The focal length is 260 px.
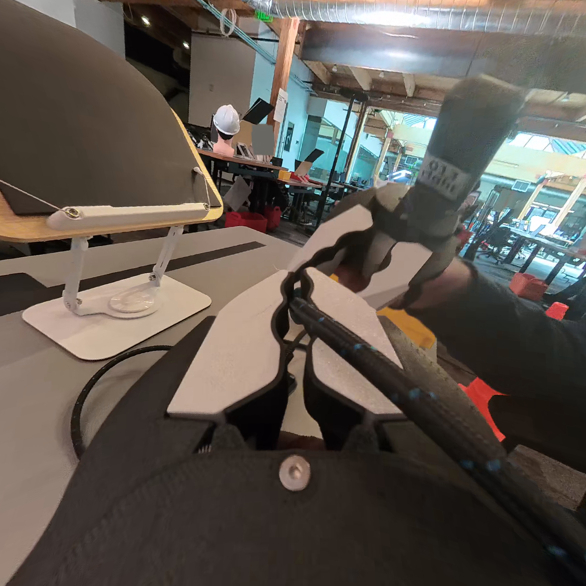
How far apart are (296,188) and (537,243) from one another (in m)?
4.08

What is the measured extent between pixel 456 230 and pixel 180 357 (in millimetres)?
219

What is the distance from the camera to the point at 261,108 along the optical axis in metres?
2.48

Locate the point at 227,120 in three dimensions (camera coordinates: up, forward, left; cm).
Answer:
(141.8, 214.3, 54.2)

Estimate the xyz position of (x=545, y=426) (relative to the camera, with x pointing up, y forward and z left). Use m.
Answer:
(-0.160, 0.306, -0.304)

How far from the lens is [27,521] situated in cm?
19.4

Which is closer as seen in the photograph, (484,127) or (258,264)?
(484,127)

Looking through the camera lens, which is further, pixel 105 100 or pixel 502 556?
pixel 105 100

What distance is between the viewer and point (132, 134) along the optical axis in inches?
14.98

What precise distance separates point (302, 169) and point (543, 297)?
411.0cm

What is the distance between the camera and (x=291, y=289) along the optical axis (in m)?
0.12

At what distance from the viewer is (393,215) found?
0.690 ft

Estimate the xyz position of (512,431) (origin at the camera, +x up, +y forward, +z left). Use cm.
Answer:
(-16.3, 30.0, -25.7)

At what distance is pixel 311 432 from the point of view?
30.9 centimetres

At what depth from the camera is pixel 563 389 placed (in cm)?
29.9

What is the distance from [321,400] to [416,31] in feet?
16.47

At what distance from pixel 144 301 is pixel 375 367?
18.06 inches

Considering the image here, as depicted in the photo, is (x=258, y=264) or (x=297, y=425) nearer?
(x=297, y=425)

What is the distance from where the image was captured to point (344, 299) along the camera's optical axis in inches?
4.03

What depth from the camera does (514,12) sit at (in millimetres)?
2513

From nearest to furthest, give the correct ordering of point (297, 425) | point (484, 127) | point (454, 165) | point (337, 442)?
point (484, 127)
point (454, 165)
point (337, 442)
point (297, 425)

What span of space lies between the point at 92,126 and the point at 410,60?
467.8cm

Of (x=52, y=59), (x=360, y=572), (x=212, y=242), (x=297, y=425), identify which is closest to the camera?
(x=360, y=572)
